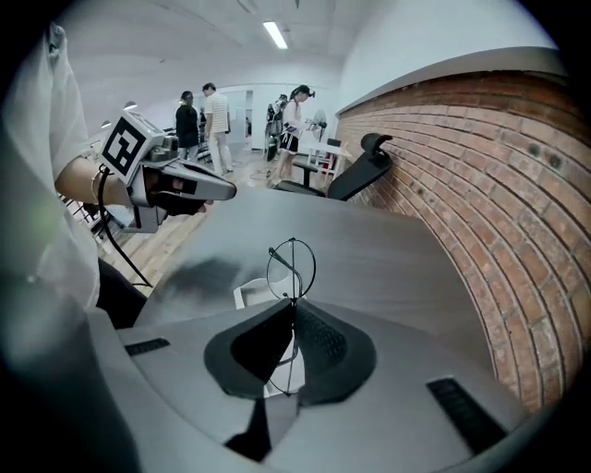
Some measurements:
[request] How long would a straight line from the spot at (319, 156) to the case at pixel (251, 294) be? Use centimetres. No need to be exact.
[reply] about 231 cm
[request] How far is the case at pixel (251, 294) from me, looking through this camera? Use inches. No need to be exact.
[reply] about 9 in
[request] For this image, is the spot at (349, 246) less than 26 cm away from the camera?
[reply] no
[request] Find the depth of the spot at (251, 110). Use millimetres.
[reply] about 3580 mm
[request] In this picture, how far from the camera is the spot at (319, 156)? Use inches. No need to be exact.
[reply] about 80 in
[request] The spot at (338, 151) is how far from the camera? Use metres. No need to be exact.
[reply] about 1.54 m
